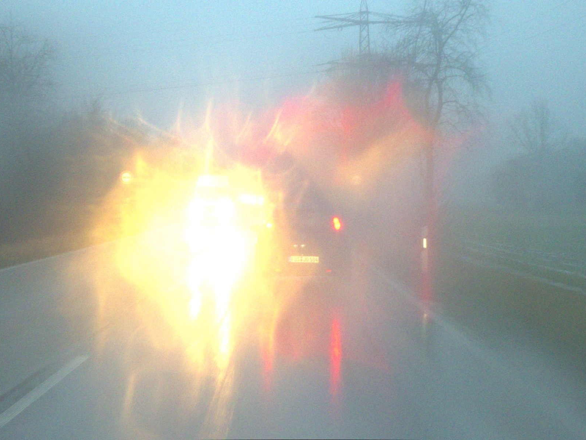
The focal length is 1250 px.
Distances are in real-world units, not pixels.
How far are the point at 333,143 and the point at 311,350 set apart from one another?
37347 mm

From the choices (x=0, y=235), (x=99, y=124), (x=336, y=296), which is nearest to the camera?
(x=336, y=296)

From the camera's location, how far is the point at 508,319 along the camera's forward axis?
15777 millimetres

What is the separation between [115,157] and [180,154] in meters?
2.93

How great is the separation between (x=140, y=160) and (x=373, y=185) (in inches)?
421

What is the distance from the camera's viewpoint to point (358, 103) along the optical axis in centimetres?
5713

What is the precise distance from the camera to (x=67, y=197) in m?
56.9

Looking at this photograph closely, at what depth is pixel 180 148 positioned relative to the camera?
57.6 meters

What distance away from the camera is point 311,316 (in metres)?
20.4

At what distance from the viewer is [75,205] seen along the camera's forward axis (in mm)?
57045

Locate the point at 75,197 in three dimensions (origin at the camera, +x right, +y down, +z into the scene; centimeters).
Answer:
(-986, -103, 5697)

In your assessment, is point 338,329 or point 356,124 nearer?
point 338,329

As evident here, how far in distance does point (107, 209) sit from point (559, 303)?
43.3 metres

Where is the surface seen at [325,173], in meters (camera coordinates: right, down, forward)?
(1.49, -2.13, 57.39)

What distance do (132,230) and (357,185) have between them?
10484 mm

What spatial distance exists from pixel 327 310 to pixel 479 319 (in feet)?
14.7

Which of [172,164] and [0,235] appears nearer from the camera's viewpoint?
[0,235]

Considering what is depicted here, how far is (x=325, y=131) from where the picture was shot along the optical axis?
57.3 meters

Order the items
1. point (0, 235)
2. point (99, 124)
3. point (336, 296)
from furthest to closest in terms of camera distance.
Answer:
point (99, 124) > point (0, 235) > point (336, 296)

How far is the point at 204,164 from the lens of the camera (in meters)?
57.6

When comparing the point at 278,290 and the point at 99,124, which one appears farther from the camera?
the point at 99,124

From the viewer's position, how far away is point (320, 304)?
2040 cm

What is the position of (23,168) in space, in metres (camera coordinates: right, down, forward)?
(-10.52, -2.01, 49.14)
